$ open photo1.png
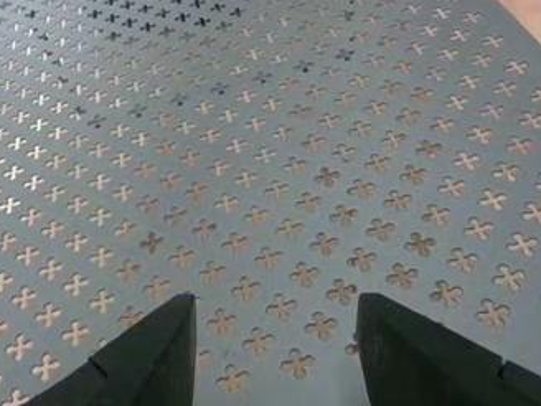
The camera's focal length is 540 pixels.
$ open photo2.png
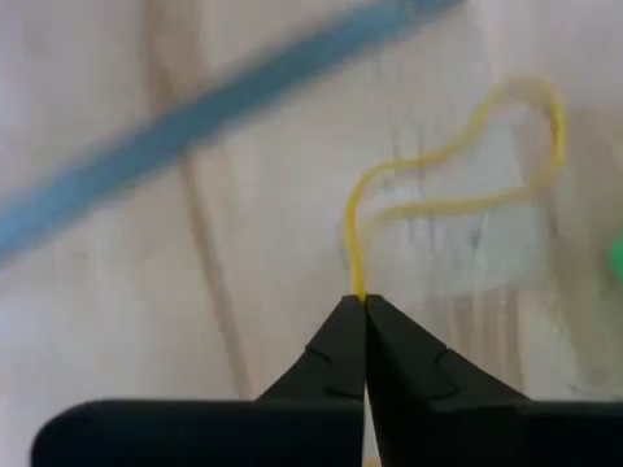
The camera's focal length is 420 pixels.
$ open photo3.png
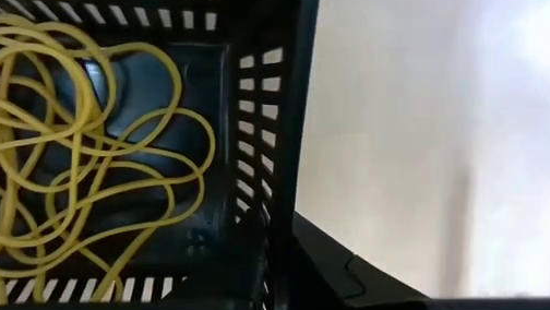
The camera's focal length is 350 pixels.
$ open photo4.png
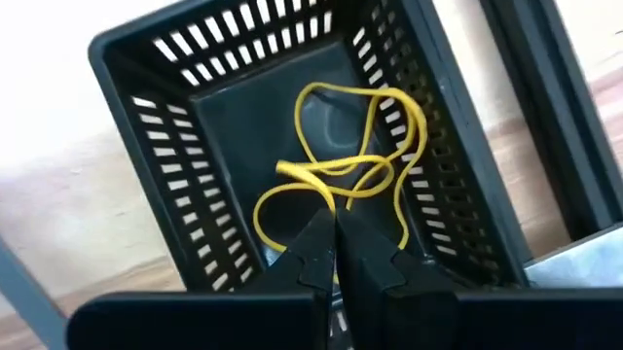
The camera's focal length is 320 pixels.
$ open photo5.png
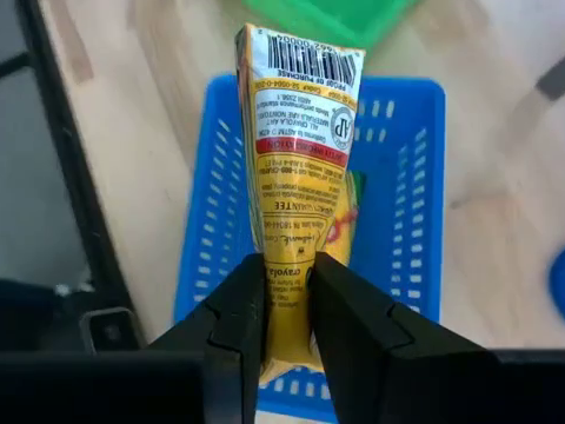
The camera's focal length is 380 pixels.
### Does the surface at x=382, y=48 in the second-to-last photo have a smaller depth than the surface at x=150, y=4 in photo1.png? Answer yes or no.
Yes.

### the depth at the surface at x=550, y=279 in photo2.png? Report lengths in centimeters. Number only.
12.4

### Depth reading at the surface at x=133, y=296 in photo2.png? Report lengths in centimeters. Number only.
13.3

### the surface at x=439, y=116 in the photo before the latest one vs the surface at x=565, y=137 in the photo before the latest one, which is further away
surface at x=565, y=137 in the photo before the latest one

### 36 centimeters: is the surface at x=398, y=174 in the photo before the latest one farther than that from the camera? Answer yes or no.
No.

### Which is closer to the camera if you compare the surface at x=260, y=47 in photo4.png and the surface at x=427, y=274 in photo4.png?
surface at x=427, y=274 in photo4.png

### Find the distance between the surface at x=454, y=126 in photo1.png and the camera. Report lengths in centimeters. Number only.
16.7

